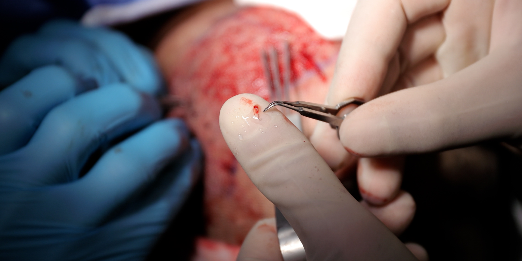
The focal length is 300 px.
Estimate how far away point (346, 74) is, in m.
0.138
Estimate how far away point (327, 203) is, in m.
0.112
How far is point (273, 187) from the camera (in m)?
0.115
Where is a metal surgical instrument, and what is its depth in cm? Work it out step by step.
Location: (320, 110)
Opposite edges: (264, 108), (363, 103)
Apparent size = sqrt((363 - 264)^2 + (108 - 103)^2) = 99 px
Actual size ≈ 4.0 cm
Depth = focal length * actual size / apparent size = 300 * 4.0 / 99 = 12.1 cm
